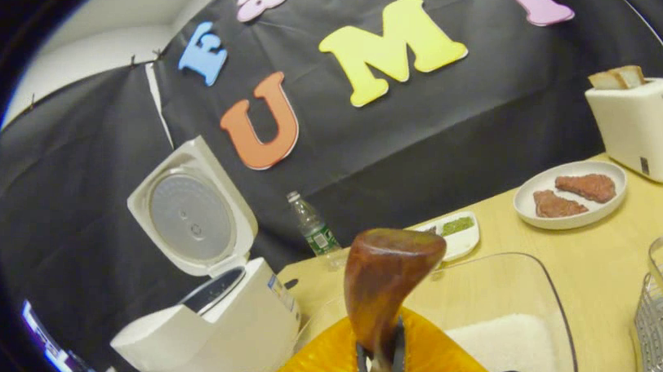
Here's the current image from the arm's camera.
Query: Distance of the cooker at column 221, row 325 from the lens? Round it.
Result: 23 centimeters
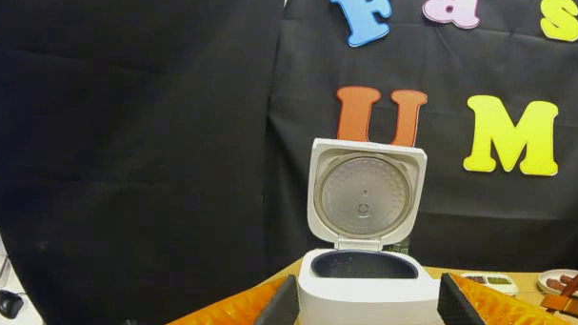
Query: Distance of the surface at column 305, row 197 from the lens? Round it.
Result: 108 centimeters
